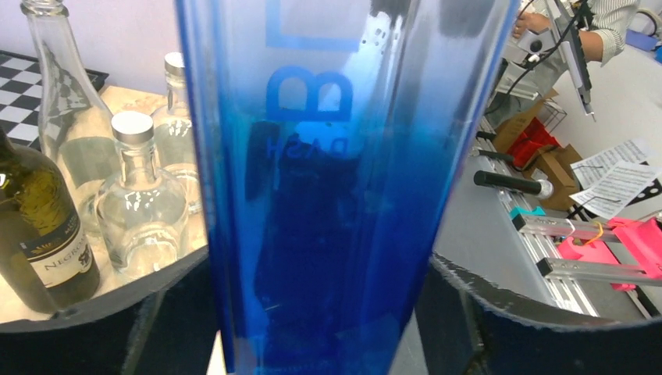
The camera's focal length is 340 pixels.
What is the depth value of the dark green wine bottle at pixel 49,269?
I'd say 32.8 centimetres.
The dark green wine bottle at pixel 49,269, left or right of the fingertips, and how much?
About 27.5 centimetres to the left.
